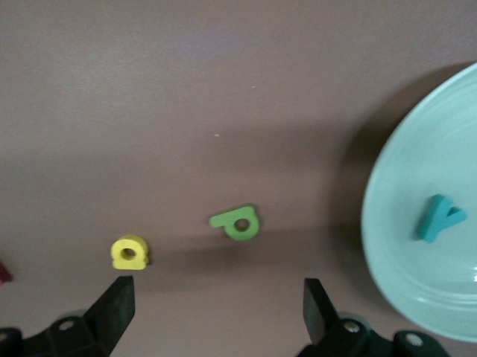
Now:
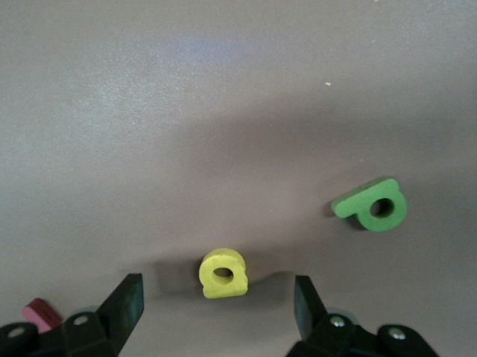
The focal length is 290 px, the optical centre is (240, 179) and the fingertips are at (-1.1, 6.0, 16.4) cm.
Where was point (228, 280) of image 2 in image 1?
[131, 258]
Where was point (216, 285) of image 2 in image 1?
[122, 260]
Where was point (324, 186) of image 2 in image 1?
[207, 203]
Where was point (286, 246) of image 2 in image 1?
[177, 240]
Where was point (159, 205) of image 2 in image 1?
[92, 196]
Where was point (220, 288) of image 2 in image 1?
[125, 263]
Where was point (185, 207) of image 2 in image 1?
[110, 202]
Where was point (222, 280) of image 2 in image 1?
[127, 257]
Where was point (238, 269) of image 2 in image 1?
[139, 251]
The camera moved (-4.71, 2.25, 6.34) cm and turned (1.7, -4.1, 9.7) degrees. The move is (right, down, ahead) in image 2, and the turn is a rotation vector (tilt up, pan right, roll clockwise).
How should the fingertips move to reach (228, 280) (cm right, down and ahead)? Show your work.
In image 1: (131, 258)
Lens distortion: small
Corrected for the turn = (131, 258) rotated by (-1.7, 4.1, -9.7) degrees = (168, 281)
Parallax in x = 168 - 228 = -60 px
Pixels from centre = 168 - 240 = -72 px
Depth = (focal length * move right - pixels from centre * move ahead) / parallax = (290 * (-4.71) - (-72) * 6.34) / (-60) = (-1365.9 - (-456.48)) / (-60) = -909.42 / (-60) = 15.2 cm
Right of the camera = (x - centre x) * depth / focal length = (228 - 240) * 15.2 / 290 = -0.6 cm
Down from the camera = (y - centre y) * depth / focal length = (280 - 179) * 15.2 / 290 = 5.3 cm
From the fingertips = (right, down, depth) - fingertips = (-0.6, 5.3, 15.2) - (-1.1, 6.0, 16.4) = (0.5, -0.7, -1.2) cm
Between the fingers? yes
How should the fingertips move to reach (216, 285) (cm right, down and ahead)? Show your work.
In image 1: (122, 260)
Lens distortion: small
Corrected for the turn = (122, 260) rotated by (-1.7, 4.1, -9.7) degrees = (160, 284)
Parallax in x = 160 - 216 = -56 px
Pixels from centre = 160 - 240 = -80 px
Depth = (focal length * move right - pixels from centre * move ahead) / parallax = (290 * (-4.71) - (-80) * 6.34) / (-56) = (-1365.9 - (-507.2)) / (-56) = -858.7 / (-56) = 15.3 cm
Right of the camera = (x - centre x) * depth / focal length = (216 - 240) * 15.3 / 290 = -1.3 cm
Down from the camera = (y - centre y) * depth / focal length = (285 - 179) * 15.3 / 290 = 5.6 cm
From the fingertips = (right, down, depth) - fingertips = (-1.3, 5.6, 15.3) - (-1.1, 6.0, 16.4) = (-0.2, -0.4, -1.1) cm
Between the fingers? yes
